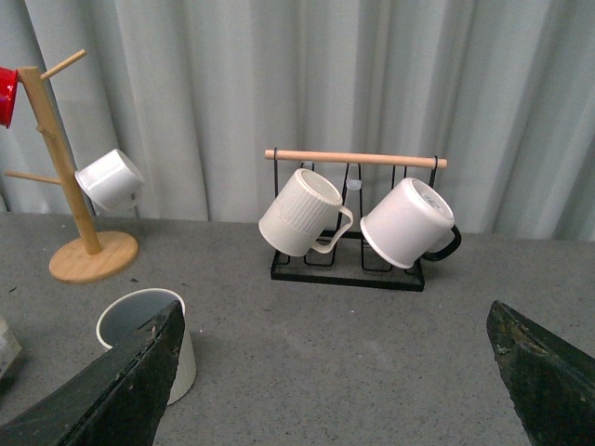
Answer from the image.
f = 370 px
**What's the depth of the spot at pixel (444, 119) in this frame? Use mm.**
613 mm

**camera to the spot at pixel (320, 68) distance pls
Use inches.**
22.5 in

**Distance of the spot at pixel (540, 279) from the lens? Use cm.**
56.1 cm

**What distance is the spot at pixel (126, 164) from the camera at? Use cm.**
53.5 cm

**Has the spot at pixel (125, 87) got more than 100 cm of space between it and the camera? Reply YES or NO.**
NO

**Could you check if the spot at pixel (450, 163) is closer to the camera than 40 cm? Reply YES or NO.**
NO

